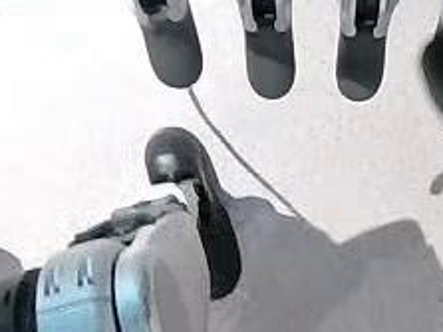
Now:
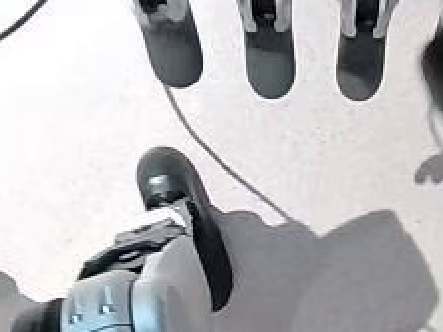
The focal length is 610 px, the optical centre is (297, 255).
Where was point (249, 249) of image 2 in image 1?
[259, 238]
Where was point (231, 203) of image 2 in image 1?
[241, 188]
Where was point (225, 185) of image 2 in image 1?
[235, 170]
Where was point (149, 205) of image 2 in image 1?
[155, 183]
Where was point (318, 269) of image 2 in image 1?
[329, 259]
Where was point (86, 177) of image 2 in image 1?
[94, 157]
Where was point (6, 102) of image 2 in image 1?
[15, 78]
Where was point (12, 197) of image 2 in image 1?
[19, 176]
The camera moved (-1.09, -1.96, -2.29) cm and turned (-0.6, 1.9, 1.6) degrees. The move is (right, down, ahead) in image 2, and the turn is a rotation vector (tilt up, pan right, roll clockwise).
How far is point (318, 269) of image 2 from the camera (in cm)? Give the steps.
Same point in image 1: (329, 259)
Lens distortion: small
With the camera's turn undone = (329, 259) rotated by (0.6, -1.9, -1.6) degrees = (309, 252)
Parallax in y = 252 - 269 = -17 px
Pixels from centre = 252 - 255 = -3 px
Depth = (focal length · move down - pixels from centre · move ahead) / parallax = (610 · (-1.96) - (-3) · (-2.29)) / (-17) = (-1195.6 - 6.87) / (-17) = -1202.47 / (-17) = 70.7 cm
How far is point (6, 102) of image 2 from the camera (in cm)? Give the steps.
Same point in image 1: (15, 78)
Lens distortion: too large to triangulate
Depth by eye ≈ 64.1 cm
